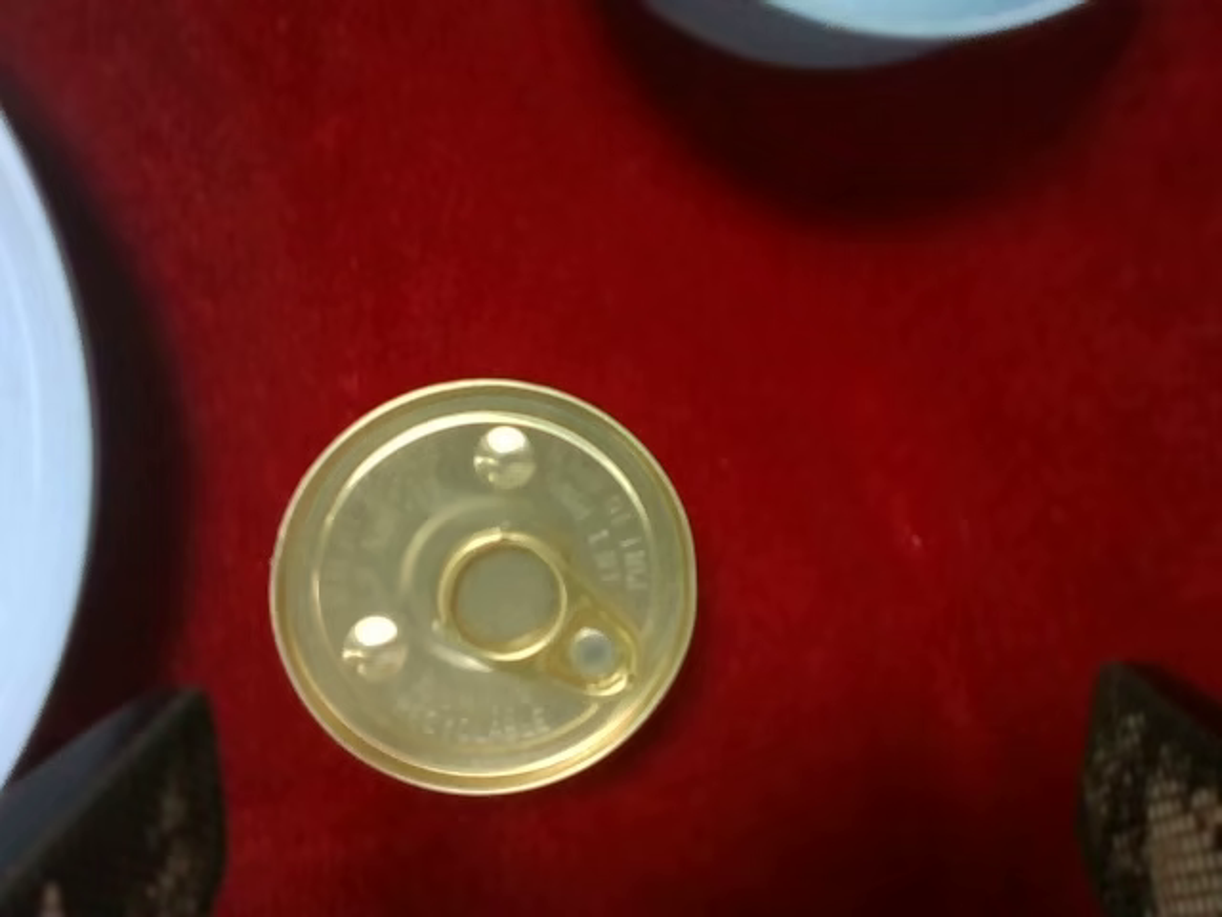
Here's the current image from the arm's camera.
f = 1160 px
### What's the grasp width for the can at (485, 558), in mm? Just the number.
66

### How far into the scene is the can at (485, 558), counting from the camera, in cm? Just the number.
18.2

